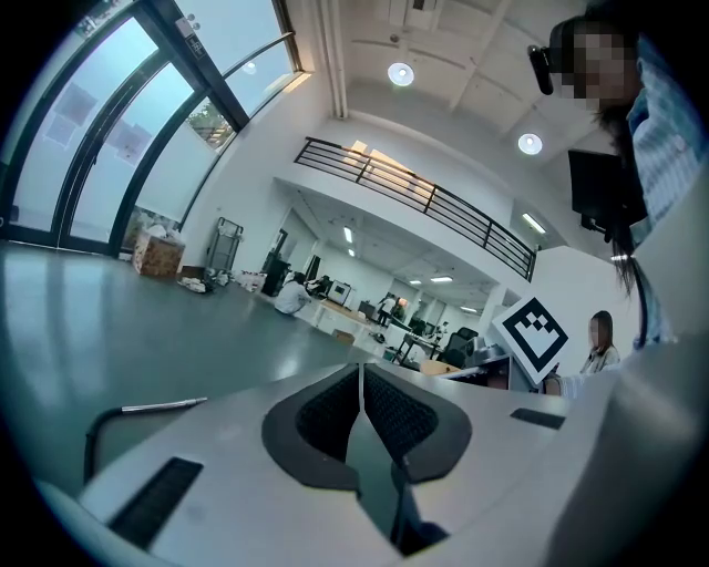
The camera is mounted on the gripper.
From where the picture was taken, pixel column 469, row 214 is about 309 centimeters away.
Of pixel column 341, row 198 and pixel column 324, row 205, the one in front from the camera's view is pixel column 341, row 198.
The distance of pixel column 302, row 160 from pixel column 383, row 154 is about 180 centimeters.
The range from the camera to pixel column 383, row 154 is 316 centimeters.
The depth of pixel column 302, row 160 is 314 centimeters.
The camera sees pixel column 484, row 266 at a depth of 292 centimeters.
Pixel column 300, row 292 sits 289 centimeters from the camera.
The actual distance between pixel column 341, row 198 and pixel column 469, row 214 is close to 272 centimeters.
